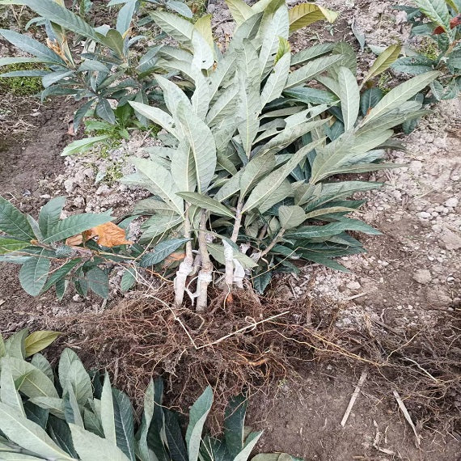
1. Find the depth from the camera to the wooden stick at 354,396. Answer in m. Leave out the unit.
1.24
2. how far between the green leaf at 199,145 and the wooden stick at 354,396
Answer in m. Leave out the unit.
0.58
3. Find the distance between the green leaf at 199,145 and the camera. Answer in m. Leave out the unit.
1.18
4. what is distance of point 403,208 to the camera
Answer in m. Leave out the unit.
1.45
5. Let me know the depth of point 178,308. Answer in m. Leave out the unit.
1.27
